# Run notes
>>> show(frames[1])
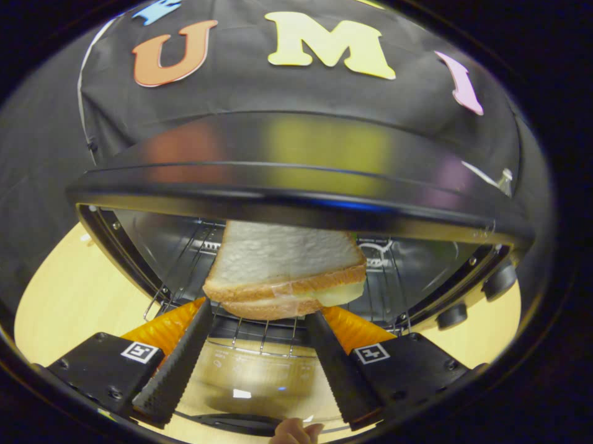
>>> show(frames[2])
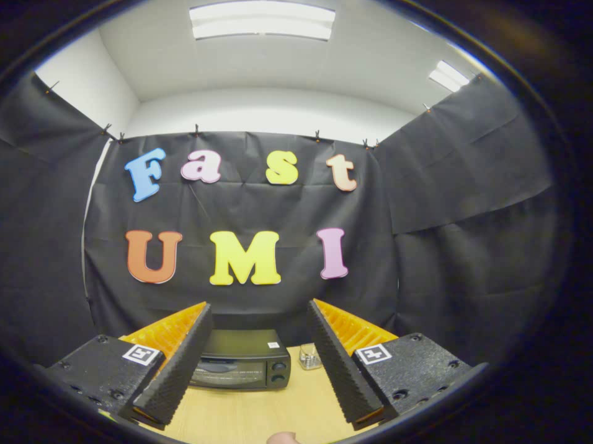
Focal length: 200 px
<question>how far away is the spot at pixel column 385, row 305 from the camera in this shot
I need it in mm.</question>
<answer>It's 1019 millimeters away.</answer>
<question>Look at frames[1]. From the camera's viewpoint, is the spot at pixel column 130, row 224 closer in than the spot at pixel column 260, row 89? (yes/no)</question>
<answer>Yes</answer>
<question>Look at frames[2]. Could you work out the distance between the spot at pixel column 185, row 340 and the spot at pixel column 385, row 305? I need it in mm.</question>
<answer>Around 1210 millimeters, point to point.</answer>
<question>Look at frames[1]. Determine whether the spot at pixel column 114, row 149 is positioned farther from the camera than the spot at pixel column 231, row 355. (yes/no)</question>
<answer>Yes</answer>
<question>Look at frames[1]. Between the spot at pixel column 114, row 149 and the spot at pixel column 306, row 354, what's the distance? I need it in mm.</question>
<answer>About 857 millimeters.</answer>
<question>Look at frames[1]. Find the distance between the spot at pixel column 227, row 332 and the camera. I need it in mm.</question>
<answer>Depth: 185 millimeters.</answer>
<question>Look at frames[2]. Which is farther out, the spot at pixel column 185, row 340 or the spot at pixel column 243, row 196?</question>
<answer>Looks like the spot at pixel column 243, row 196.</answer>
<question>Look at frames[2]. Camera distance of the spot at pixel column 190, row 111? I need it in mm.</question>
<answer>About 1482 millimeters from the camera.</answer>
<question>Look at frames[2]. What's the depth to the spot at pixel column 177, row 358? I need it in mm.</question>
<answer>The spot at pixel column 177, row 358 sits about 62 millimeters away.</answer>
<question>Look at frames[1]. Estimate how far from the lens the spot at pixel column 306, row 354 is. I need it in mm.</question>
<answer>It's about 177 millimeters away.</answer>
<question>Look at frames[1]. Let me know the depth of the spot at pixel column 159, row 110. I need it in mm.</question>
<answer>Depth: 414 millimeters.</answer>
